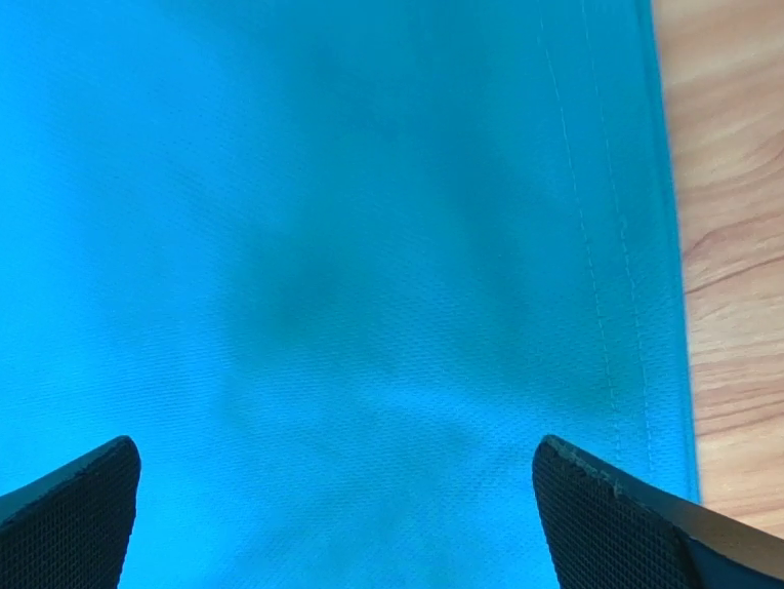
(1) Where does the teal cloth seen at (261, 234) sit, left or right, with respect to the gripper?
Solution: left
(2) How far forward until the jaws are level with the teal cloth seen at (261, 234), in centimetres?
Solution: 5.2
